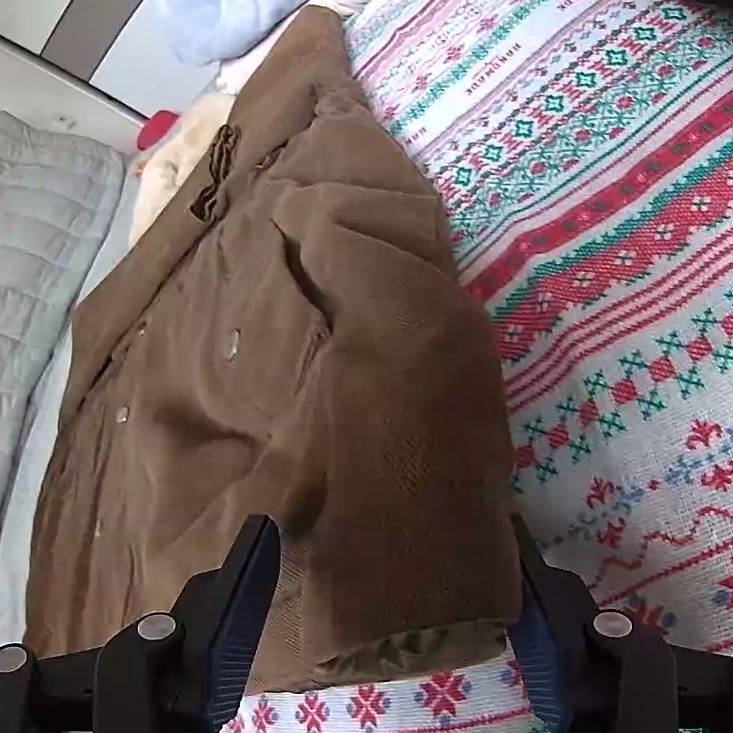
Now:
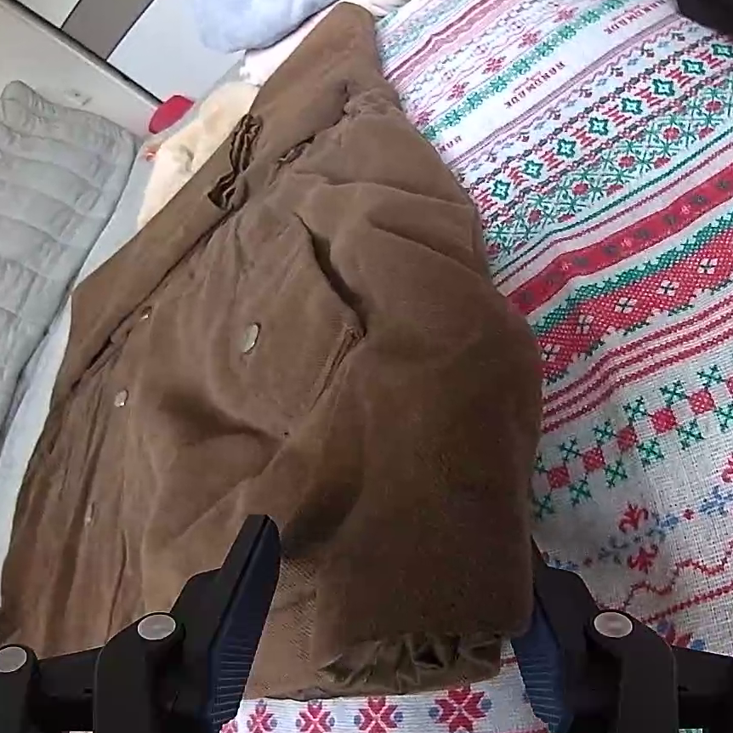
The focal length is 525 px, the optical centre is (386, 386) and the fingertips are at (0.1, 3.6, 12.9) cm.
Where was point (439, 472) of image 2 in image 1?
[410, 467]
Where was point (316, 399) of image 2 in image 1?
[292, 400]
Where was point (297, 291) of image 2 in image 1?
[270, 296]
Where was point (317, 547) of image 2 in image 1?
[298, 546]
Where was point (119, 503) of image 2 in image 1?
[123, 516]
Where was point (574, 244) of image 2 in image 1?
[533, 223]
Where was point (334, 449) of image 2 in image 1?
[313, 448]
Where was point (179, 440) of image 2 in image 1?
[172, 450]
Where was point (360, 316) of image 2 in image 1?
[326, 317]
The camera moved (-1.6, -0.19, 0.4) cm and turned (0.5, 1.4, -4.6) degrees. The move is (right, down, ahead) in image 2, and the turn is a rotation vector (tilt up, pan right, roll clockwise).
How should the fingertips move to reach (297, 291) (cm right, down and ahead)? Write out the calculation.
Same point in image 1: (270, 296)
Lens distortion: small
Without the rotation = (270, 296) rotated by (-0.5, -1.4, 4.6) degrees = (264, 291)
Shift in x = 264 - 297 = -33 px
Pixels from centre = 264 - 386 = -122 px
Depth = (focal length * move right - pixels from centre * move ahead) / shift = (525 * (-1.6) - (-122) * 0.4) / (-33) = (-840 - (-48.8)) / (-33) = -791.2 / (-33) = 24.0 cm
Right of the camera: about -4.2 cm
Down from the camera: about -4.5 cm
Offset = (right, down, depth) - fingertips = (-4.2, -4.5, 24.0) - (0.1, 3.6, 12.9) = (-4.3, -8.1, 11.1) cm
Is that point where the fingertips would close? no
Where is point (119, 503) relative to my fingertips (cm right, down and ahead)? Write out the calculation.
Same point in image 1: (123, 516)
Lens distortion: too large to triangulate
Depth: about 30.4 cm
Right of the camera: about -17.4 cm
Down from the camera: about 7.6 cm
Offset = (right, down, depth) - fingertips = (-17.4, 7.6, 30.4) - (0.1, 3.6, 12.9) = (-17.5, 4.0, 17.5) cm
Is that point where the fingertips would close? no
